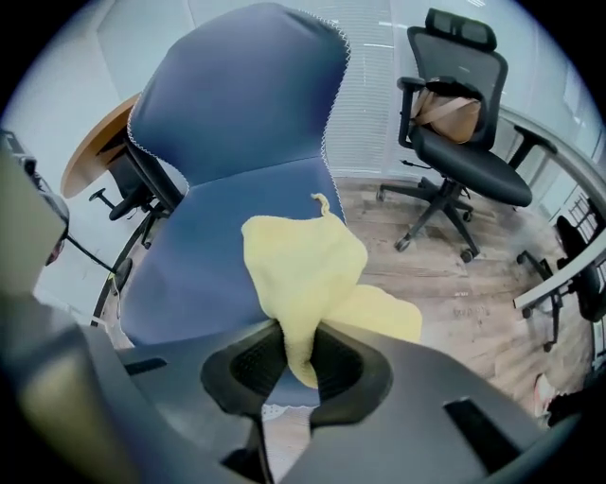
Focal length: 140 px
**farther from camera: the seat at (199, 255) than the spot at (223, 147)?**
No

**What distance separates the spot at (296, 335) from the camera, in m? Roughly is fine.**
0.09 m

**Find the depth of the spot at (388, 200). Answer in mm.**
774 mm

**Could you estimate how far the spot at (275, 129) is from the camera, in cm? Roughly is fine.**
22 cm

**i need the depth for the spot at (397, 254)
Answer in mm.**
575 mm

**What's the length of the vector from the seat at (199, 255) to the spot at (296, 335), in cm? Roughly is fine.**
17 cm

